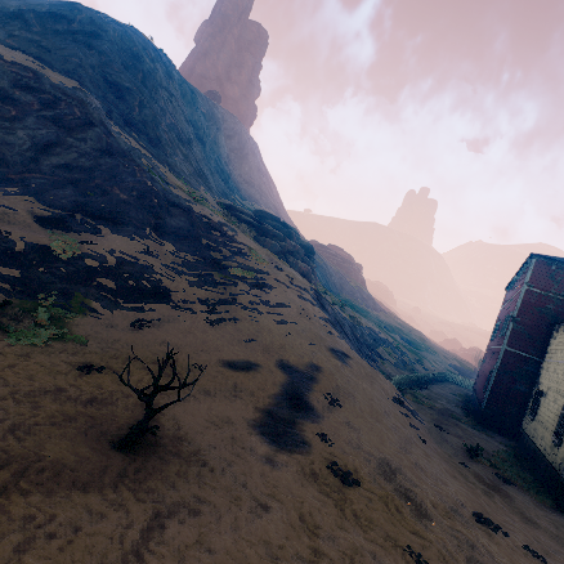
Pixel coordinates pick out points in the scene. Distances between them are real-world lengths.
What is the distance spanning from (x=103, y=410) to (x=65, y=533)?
3810 mm

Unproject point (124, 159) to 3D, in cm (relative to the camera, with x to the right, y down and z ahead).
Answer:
(-913, -725, 2482)

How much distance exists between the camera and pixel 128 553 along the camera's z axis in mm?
5305

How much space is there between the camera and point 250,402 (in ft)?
38.9

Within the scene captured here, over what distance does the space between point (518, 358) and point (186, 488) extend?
23.6 metres

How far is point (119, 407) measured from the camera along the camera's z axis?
9263mm

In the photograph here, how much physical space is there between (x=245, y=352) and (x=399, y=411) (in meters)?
6.50

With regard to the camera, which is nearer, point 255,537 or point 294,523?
point 255,537

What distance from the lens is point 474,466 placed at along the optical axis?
1486 cm

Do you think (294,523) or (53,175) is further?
(53,175)

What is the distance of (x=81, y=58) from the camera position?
33767 mm

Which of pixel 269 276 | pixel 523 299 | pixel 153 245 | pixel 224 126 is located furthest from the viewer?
pixel 224 126

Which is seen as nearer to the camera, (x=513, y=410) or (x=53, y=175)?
(x=53, y=175)

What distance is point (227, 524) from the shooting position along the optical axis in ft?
21.1

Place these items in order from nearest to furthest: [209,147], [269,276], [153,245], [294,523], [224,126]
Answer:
1. [294,523]
2. [153,245]
3. [269,276]
4. [209,147]
5. [224,126]

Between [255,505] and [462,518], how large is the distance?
222 inches

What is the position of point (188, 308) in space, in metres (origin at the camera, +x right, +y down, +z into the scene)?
(-3.73, 1.06, 17.23)

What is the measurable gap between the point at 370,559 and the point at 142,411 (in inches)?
218

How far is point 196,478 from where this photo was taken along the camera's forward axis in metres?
7.52

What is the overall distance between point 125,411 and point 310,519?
4.49 metres

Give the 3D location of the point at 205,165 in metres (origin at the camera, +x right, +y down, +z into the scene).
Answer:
(-8.78, -13.74, 48.92)

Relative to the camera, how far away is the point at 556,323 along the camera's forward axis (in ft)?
70.3

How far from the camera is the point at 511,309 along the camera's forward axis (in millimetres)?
27207
